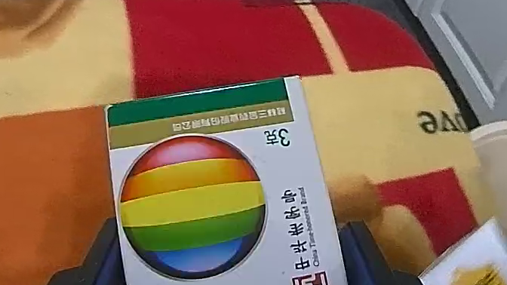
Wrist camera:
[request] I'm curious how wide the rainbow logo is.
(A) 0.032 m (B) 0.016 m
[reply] A
